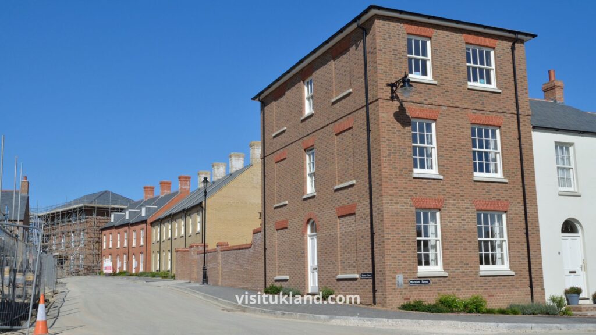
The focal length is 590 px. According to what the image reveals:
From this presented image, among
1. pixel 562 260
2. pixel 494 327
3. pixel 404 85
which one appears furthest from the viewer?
pixel 562 260

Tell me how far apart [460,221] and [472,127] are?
3.38 metres

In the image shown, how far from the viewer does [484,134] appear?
67.0ft

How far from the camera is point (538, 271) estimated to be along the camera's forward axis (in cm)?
2011

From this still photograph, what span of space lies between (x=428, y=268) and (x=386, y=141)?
4.21 meters

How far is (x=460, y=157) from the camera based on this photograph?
773 inches

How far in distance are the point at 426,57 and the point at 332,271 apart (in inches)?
317

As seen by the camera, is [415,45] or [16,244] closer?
[16,244]

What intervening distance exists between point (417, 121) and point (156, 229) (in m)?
42.4

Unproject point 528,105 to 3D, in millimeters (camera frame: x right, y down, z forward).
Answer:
(8229, -2210, 21141)

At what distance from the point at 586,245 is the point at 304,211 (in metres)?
10.5

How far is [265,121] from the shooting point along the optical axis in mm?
27391

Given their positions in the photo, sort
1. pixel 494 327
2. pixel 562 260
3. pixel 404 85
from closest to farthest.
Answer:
pixel 494 327, pixel 404 85, pixel 562 260

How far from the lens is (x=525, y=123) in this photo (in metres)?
21.0

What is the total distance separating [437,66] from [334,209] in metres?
6.06

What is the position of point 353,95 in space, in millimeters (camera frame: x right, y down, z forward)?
(1909, -2488, 20359)

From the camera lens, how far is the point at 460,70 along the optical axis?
20.2 m

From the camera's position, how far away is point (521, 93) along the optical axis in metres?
21.1

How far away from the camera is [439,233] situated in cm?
1898

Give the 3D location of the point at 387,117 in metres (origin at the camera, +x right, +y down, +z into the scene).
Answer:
(2.85, -1.58, 18.80)

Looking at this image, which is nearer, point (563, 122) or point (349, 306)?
point (349, 306)

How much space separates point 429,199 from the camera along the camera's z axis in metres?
18.9
